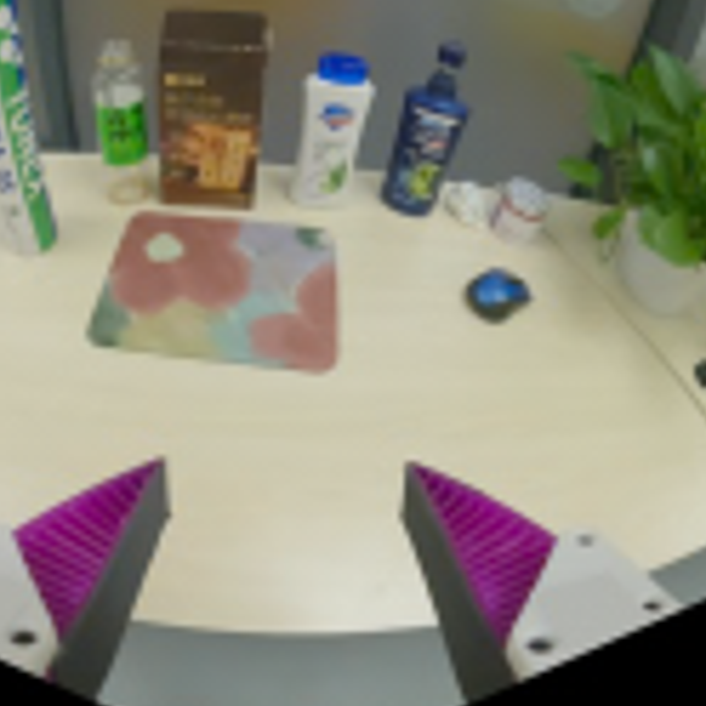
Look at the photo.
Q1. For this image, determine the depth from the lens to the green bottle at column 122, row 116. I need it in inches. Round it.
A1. Its depth is about 18 inches.

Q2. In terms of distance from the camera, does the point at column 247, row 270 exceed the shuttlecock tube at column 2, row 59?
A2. Yes

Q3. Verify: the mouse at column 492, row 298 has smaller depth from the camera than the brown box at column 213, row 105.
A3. No

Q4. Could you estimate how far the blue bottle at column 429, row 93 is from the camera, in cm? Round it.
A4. About 53 centimeters.

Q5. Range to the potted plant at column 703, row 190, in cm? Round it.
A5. Depth: 49 centimeters.

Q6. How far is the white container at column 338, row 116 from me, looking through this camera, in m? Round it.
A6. About 0.52 meters.

